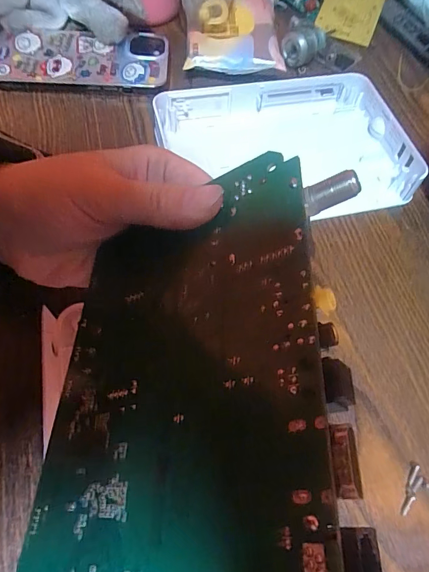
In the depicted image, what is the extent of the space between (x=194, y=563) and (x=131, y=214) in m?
0.114

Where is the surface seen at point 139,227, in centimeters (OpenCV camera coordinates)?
(-2.9, -2.3, 15.2)

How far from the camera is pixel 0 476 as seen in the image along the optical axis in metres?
0.192

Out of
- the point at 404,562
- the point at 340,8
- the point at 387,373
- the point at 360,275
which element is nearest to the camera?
the point at 404,562

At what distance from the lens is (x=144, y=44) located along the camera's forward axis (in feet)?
1.097

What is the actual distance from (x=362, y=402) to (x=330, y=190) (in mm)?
142

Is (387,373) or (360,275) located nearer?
(387,373)

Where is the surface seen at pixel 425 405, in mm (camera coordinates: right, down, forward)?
(121, 68, 213)

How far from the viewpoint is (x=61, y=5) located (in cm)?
34.3

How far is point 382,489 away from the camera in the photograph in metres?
0.193

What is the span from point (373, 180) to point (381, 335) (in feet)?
0.407

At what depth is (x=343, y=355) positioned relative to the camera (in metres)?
0.226

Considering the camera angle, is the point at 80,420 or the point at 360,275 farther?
the point at 360,275

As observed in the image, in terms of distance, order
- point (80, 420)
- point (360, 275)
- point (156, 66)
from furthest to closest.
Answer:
point (156, 66), point (360, 275), point (80, 420)

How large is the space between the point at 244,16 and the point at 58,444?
37.3 cm

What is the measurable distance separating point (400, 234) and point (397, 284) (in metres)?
0.042

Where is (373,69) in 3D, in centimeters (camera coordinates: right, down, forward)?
(14.8, -20.1, 35.3)

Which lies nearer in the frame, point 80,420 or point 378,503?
point 80,420

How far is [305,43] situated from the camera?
0.328m

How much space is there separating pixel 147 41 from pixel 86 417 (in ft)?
1.067

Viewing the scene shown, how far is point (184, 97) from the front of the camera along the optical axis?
292 millimetres

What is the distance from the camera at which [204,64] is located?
1.066ft

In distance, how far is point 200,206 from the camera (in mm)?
138
